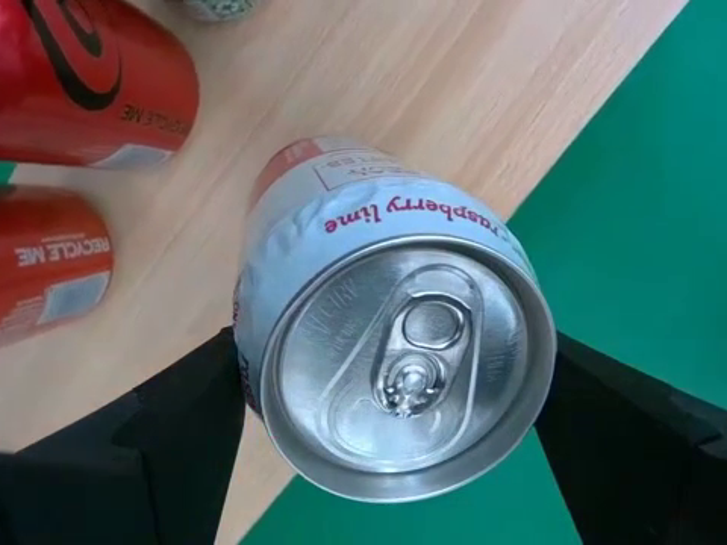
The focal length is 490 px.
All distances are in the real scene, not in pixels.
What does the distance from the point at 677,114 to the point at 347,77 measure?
16.6cm

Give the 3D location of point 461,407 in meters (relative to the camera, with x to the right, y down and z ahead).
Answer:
(0.019, 0.026, 0.095)

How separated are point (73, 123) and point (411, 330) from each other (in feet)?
0.393

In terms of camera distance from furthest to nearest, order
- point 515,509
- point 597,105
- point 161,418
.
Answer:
point 515,509 > point 597,105 > point 161,418

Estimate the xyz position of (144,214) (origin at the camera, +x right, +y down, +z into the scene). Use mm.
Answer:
(-101, -27, 225)

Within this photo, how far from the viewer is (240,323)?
0.299ft

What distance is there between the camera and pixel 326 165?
0.114m

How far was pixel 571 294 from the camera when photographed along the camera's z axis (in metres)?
0.260

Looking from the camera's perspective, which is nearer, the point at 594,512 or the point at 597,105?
the point at 594,512

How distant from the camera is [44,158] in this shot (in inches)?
5.93

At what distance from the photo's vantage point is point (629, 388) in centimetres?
7.7

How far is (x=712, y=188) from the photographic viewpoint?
0.248 m

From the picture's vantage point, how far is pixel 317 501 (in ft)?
0.955

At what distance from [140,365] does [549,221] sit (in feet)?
0.715

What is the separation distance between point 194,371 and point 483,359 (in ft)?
0.169

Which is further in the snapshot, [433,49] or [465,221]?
[433,49]

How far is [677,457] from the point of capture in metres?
0.065

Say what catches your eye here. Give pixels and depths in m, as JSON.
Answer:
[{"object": "white raspberry-lime can", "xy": [391, 341], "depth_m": 0.087}]
